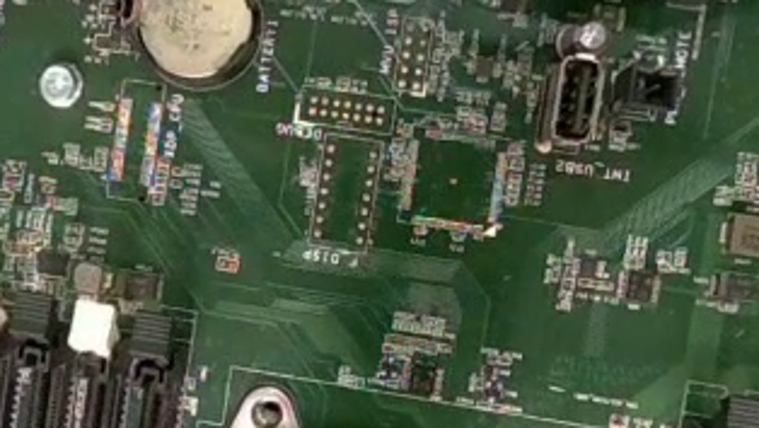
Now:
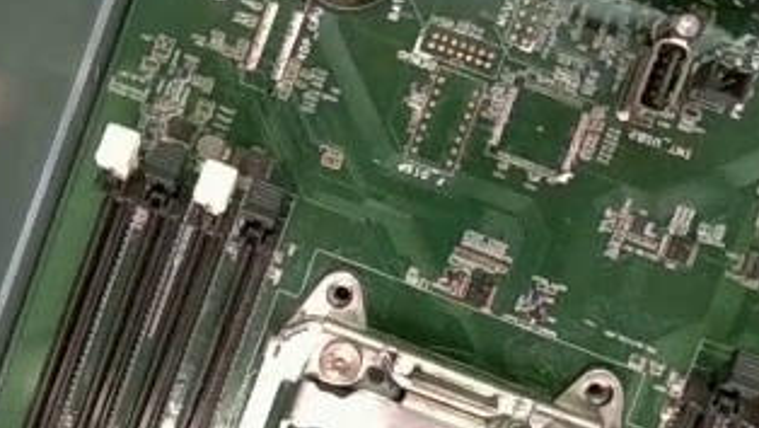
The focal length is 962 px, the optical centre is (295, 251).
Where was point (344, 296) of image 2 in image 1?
[273, 412]
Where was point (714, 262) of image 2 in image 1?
[682, 292]
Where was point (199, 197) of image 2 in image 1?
[78, 345]
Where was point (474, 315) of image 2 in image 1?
[424, 406]
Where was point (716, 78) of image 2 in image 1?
[638, 87]
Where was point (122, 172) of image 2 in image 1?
out of view
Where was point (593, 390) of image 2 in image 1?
out of view
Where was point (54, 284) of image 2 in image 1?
out of view
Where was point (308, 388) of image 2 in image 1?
out of view
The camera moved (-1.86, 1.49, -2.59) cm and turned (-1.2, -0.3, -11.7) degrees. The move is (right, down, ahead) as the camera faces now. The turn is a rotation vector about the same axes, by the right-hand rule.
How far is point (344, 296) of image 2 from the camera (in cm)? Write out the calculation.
In image 1: (273, 412)
Lens distortion: small
Without the rotation = (273, 412) rotated by (1.2, 0.3, 11.7) degrees = (248, 384)
Shift in x = 248 - 344 = -96 px
Pixels from centre = 248 - 295 = -47 px
Depth = (focal length * move right - pixels from centre * move ahead) / shift = (962 * (-1.86) - (-47) * (-2.59)) / (-96) = (-1789.32 - 121.73) / (-96) = -1911.05 / (-96) = 19.9 cm
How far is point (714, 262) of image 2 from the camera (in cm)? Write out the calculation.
In image 1: (682, 292)
Lens distortion: small
Without the rotation = (682, 292) rotated by (1.2, 0.3, 11.7) degrees = (673, 350)
Shift in y = 350 - 262 = 88 px
Pixels from centre = 350 - 251 = 99 px
Depth = (focal length * move down - pixels from centre * move ahead) / shift = (962 * 1.49 - 99 * (-2.59)) / 88 = (1433.38 - (-256.41)) / 88 = 1689.79 / 88 = 19.2 cm
